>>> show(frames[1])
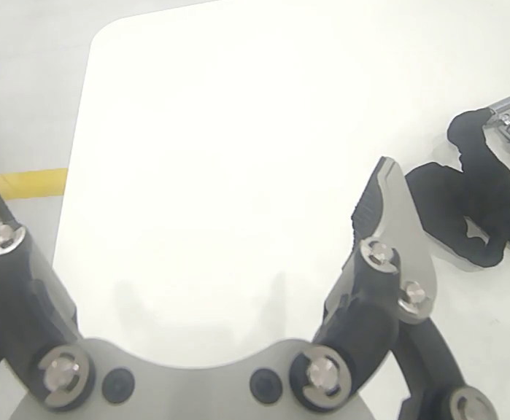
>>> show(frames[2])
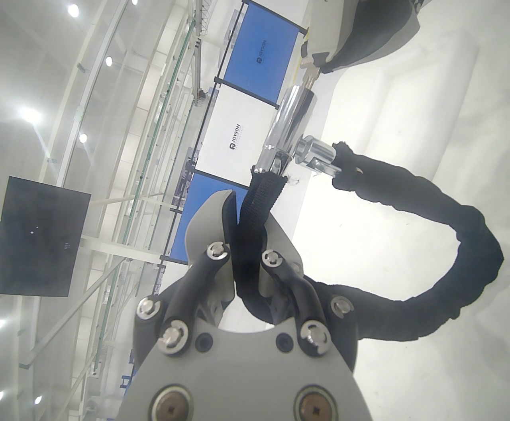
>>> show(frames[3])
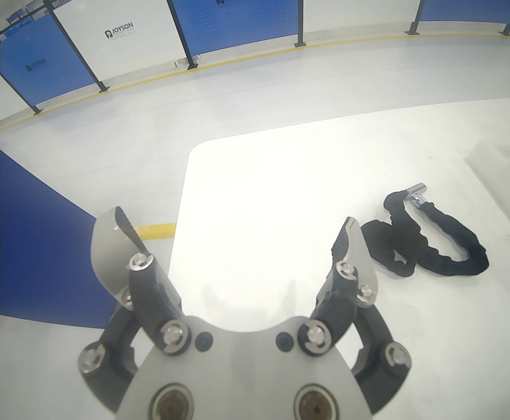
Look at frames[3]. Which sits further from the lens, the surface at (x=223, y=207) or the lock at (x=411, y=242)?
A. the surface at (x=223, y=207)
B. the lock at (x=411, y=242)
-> A
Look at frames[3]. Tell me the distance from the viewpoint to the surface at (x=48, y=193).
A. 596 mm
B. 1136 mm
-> A
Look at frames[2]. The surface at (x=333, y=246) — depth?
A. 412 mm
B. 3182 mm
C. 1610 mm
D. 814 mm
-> A
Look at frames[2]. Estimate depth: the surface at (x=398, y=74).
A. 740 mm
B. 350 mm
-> B
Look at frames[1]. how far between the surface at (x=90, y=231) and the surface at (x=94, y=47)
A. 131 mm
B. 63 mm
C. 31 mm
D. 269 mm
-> D
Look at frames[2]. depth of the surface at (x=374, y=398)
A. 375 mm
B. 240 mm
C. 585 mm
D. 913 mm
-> B
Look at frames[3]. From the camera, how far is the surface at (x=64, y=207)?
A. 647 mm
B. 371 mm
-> A
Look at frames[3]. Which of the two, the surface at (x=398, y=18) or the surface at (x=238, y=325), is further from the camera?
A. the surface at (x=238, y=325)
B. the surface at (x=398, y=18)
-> B
